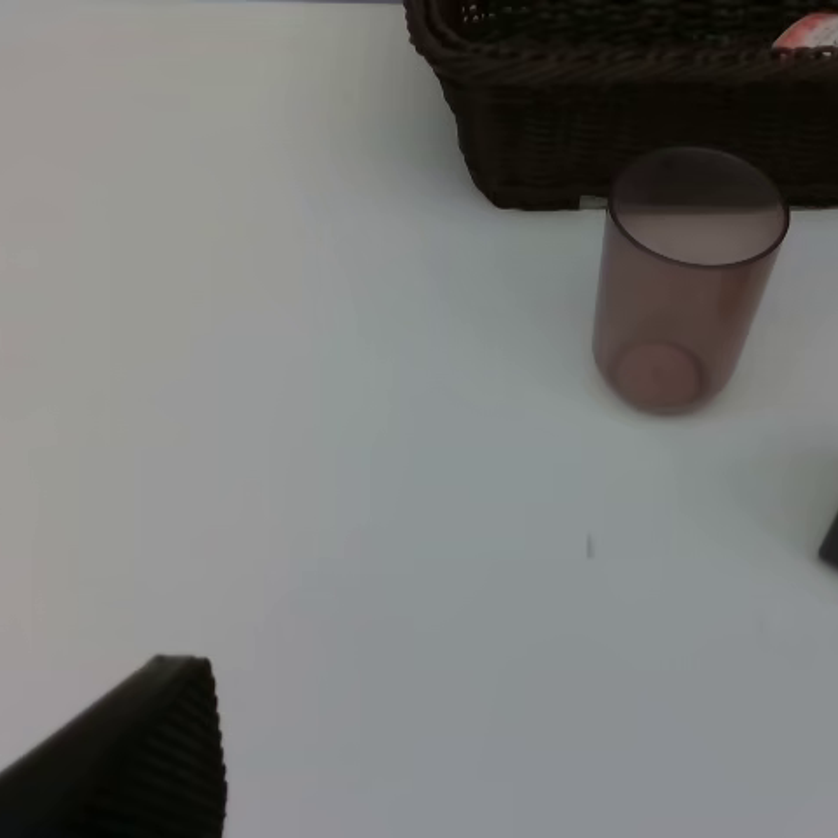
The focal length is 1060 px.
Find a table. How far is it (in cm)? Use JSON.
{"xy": [229, 350], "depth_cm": 46.7}
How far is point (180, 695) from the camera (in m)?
0.10
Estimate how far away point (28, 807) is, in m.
0.08
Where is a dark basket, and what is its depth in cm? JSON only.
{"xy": [720, 124], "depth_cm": 47.5}
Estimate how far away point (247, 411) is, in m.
0.45
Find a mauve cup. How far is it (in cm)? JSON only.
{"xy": [686, 278], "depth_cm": 38.3}
